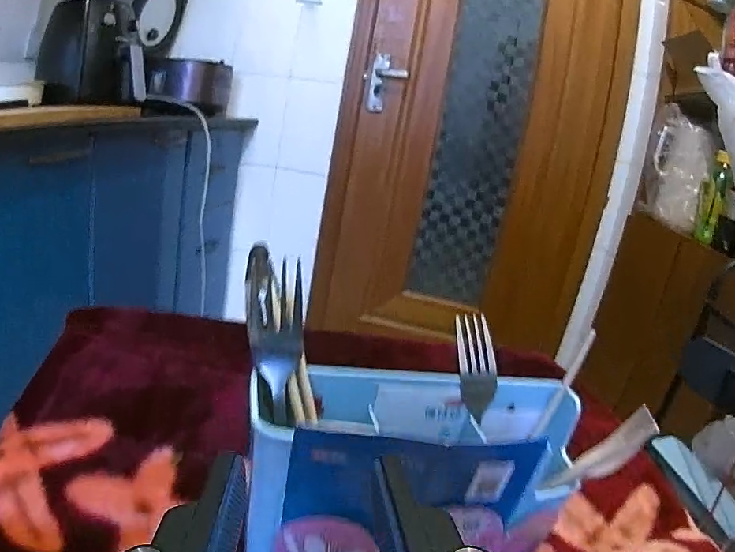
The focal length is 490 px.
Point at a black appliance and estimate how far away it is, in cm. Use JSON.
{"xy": [88, 50], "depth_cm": 87.5}
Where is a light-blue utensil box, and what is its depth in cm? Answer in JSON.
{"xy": [307, 531], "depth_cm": 22.1}
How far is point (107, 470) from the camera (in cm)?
30.0
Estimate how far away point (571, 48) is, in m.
1.12
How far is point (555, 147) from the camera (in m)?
1.26
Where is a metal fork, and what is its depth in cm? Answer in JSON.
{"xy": [479, 367], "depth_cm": 27.3}
